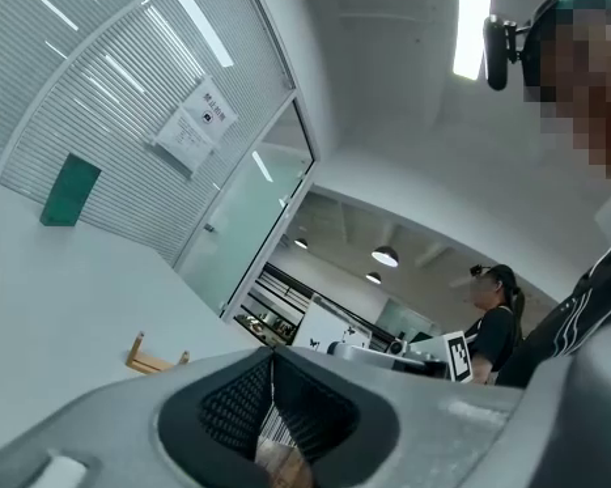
Query: What's the depth of the holder near (155, 363) in this frame (meters)? No need to be exact. Number only.
Result: 0.3
Query: Camera-wise, the surface at (301, 76) or the surface at (385, 262), which is closer?
Result: surface at (301, 76)
Query: Say which is nearer to the lens: the surface at (381, 272) or the surface at (178, 151).
Result: surface at (178, 151)
Query: Estimate how far from the lens the surface at (353, 212) is. Use meters. No need to be exact. Number only.
Result: 4.7
Query: 1m: is the surface at (329, 181) farther than that from the camera? Return a boolean.
Result: True
Query: How far back from the lens is the surface at (296, 165) (meters)? No need to be exact. Number only.
Result: 2.3
Query: How far apart are the surface at (381, 272) and the holder near (155, 363) in real space, point to point (meters)? No need to be exact. Number only.
Result: 5.5
